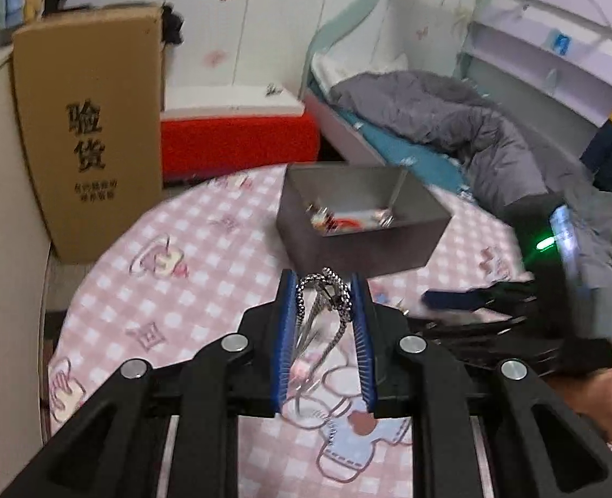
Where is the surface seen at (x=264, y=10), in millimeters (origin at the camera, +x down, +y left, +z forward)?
(-1112, 216, 1279)

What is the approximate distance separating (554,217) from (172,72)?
163.6cm

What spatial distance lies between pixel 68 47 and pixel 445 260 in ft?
3.052

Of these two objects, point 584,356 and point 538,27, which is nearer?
point 584,356

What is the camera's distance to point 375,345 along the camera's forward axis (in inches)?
3.24

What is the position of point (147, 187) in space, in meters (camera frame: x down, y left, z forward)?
(-0.183, 0.511, 0.980)

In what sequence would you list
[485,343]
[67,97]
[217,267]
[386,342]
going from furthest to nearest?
[67,97] → [217,267] → [485,343] → [386,342]

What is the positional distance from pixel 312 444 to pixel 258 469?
1.58 inches

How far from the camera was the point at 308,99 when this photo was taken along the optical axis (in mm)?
1605

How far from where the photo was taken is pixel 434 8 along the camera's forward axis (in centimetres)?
153.0

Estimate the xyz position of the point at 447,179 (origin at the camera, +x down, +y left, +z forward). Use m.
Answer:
(-0.243, -0.511, 1.116)

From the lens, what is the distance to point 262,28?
1348 mm

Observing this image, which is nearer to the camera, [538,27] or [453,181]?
[453,181]

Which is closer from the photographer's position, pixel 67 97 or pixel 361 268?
pixel 361 268

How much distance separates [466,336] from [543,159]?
53.27 inches

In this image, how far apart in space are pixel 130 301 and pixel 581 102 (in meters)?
2.049

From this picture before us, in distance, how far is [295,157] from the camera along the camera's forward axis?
5.138 ft

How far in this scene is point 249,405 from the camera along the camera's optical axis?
0.226 ft

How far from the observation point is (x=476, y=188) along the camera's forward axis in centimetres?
104.9

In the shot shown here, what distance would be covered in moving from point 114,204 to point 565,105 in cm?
217.8

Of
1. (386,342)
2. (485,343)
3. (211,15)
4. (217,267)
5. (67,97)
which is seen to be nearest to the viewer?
(386,342)

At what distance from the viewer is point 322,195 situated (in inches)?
13.45

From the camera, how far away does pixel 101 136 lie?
2.583ft
